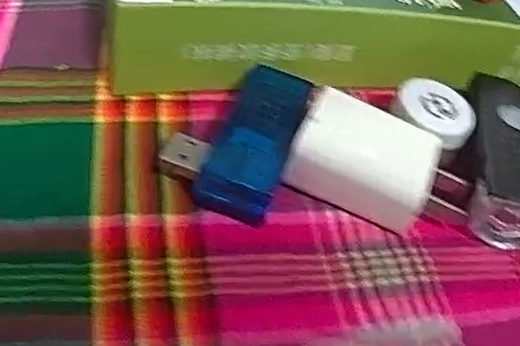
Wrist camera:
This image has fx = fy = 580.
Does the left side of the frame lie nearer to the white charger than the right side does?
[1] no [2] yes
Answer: 1
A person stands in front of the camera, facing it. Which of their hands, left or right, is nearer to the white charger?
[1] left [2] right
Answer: 1
